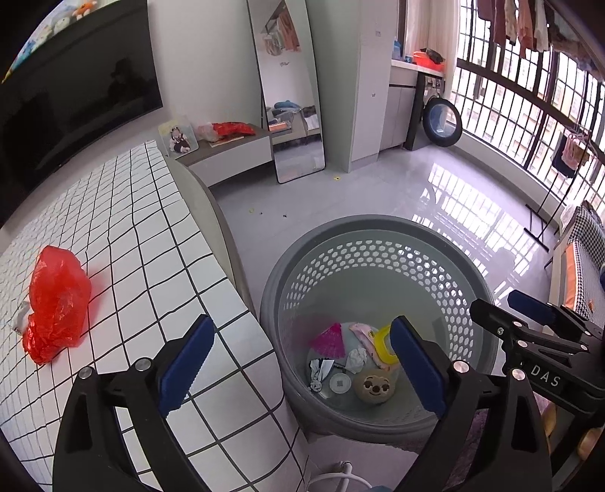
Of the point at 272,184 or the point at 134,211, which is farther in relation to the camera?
the point at 272,184

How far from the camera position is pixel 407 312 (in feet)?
1.146

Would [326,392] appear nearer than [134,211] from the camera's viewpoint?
No

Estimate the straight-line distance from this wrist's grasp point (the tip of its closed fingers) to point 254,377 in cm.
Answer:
6.7

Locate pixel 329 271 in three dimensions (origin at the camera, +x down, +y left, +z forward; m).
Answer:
(0.026, -0.039, 0.333)

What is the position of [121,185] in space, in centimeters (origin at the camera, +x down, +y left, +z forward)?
(-13.3, 35.4, 33.5)

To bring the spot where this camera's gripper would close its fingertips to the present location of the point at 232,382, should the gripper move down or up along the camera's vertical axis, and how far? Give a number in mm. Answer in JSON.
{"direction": "down", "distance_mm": 58}

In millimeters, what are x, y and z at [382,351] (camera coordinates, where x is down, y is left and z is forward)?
(183, -151, 391)

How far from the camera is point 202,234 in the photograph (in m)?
0.241

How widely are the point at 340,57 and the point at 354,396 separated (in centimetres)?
167.5

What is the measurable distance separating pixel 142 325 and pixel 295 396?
0.490 feet

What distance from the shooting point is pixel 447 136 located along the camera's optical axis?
160.2 cm

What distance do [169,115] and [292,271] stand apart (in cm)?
136.7

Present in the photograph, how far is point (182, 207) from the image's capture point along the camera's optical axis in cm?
26.9

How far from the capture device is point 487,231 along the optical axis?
1.315 metres

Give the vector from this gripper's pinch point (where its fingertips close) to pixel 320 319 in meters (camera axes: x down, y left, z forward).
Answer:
(0.084, -0.032, 0.273)

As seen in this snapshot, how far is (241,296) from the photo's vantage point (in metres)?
0.197

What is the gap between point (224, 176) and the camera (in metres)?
1.303

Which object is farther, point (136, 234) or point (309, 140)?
point (309, 140)

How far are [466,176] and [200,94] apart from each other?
7.779 ft

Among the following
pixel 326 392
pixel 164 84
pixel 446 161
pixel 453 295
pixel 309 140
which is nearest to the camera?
pixel 453 295

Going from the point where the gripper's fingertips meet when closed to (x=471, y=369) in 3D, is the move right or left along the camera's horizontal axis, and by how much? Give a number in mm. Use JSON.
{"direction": "right", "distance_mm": 62}

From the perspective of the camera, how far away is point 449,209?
1.438 m

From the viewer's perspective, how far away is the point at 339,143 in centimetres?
157.0

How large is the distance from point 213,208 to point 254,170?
1.557m

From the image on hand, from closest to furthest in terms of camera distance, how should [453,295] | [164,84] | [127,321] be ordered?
[127,321]
[453,295]
[164,84]

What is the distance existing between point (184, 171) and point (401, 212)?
1349 mm
